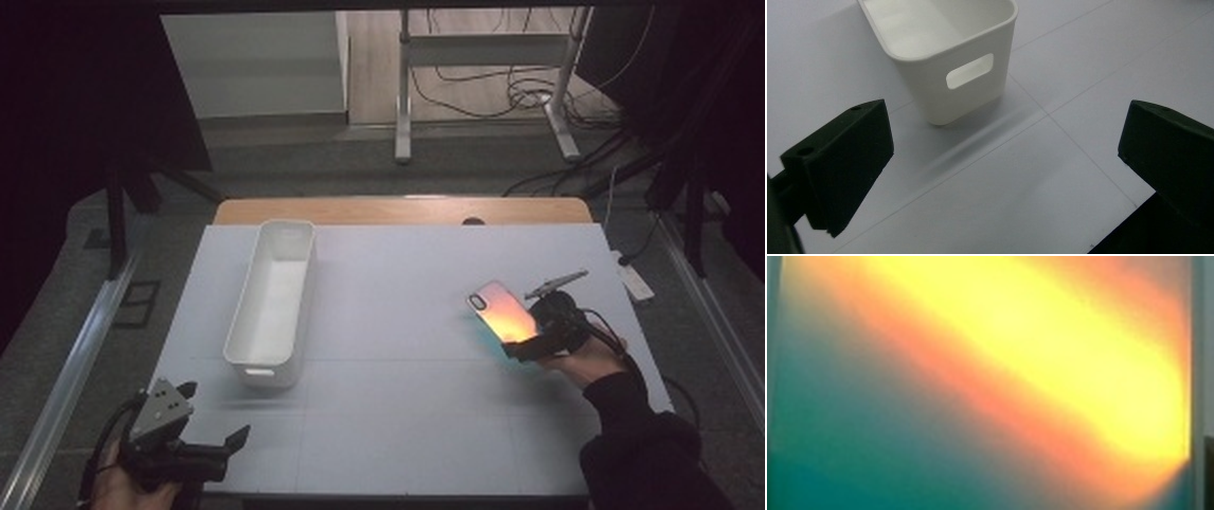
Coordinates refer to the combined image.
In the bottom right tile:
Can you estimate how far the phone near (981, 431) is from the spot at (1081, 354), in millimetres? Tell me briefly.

The spot at (1081, 354) and the phone near (981, 431) are 19 millimetres apart.

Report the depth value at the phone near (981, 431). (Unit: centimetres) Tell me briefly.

The phone near (981, 431) lies at roughly 8.2 centimetres from the camera.

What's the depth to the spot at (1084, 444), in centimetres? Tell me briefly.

Looking through the camera, the spot at (1084, 444) is about 8.4 centimetres away.

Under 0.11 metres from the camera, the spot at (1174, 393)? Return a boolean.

true

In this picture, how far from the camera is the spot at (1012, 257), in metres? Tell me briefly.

From where the picture was taken, the spot at (1012, 257) is about 0.088 metres away.

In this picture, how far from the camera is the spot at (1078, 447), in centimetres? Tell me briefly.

The spot at (1078, 447) appears at a camera distance of 8.4 centimetres.

